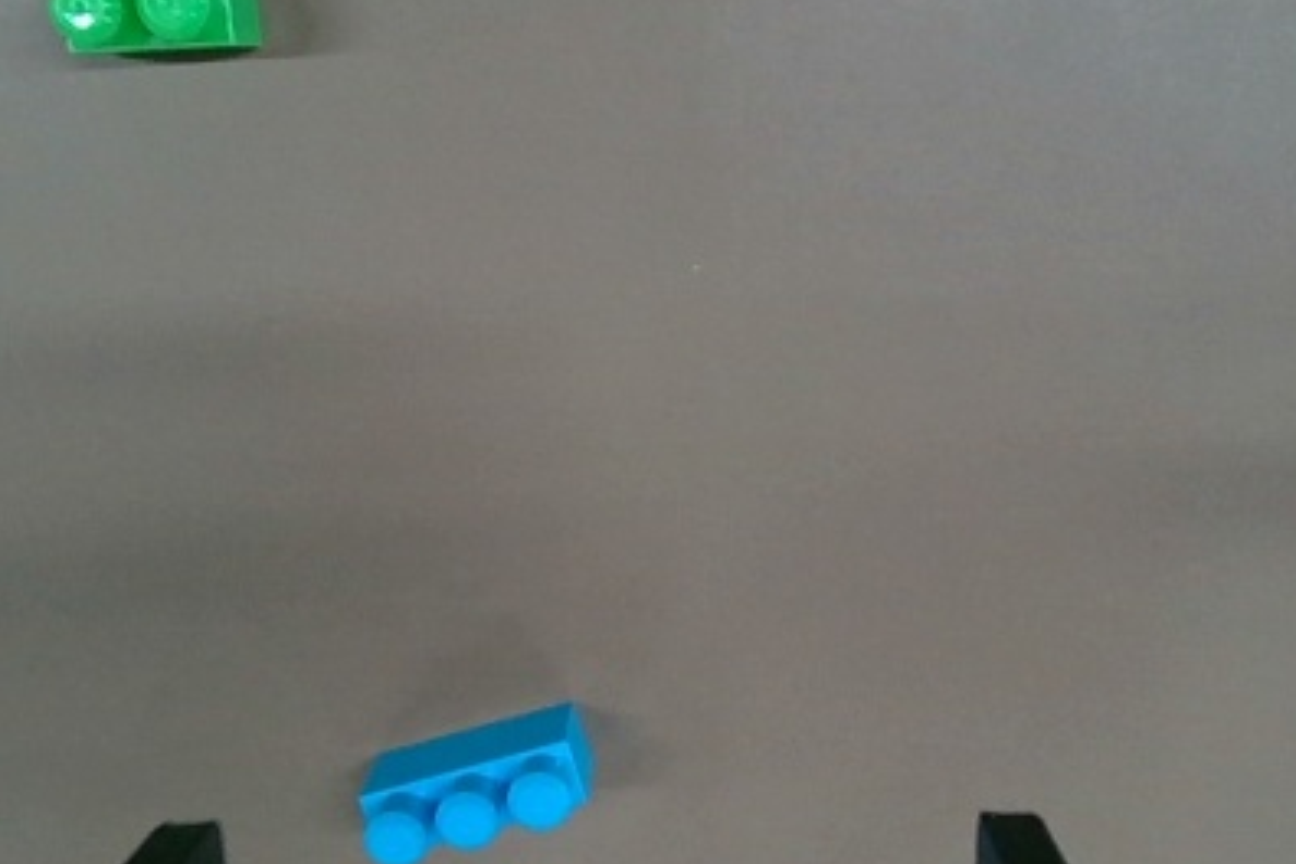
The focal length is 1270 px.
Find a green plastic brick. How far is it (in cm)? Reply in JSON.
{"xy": [135, 11], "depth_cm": 46.9}
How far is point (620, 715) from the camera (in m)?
0.58
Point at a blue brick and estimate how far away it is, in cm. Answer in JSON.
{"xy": [522, 770], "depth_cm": 54.7}
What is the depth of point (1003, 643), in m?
0.58
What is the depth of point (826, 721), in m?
0.59
